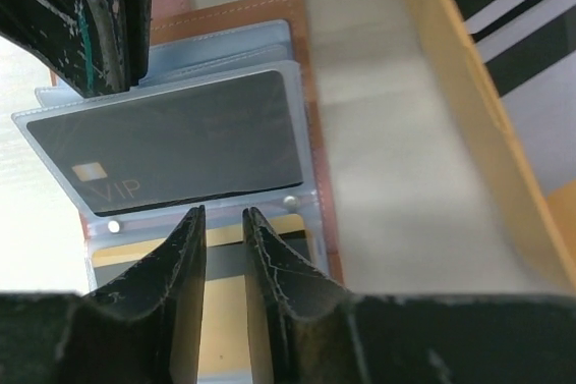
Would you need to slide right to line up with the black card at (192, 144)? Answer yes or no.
no
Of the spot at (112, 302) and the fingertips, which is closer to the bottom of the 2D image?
The spot at (112, 302) is closer to the bottom edge than the fingertips.
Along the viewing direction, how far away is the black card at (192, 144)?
Roughly 14.9 centimeters from the viewpoint.
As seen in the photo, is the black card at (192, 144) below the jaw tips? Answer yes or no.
No.
